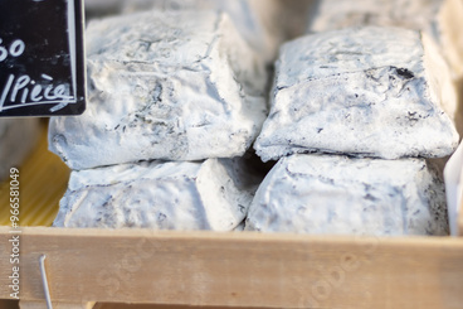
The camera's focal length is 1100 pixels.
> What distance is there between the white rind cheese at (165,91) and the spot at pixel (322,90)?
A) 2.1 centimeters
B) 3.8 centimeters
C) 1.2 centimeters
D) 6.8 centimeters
D) 6.8 centimeters
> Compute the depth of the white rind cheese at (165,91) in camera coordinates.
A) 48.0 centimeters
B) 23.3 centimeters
A) 48.0 centimeters
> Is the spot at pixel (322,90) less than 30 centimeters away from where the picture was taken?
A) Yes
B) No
B) No
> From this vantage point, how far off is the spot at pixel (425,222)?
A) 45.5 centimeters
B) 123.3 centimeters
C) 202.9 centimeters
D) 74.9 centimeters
A) 45.5 centimeters
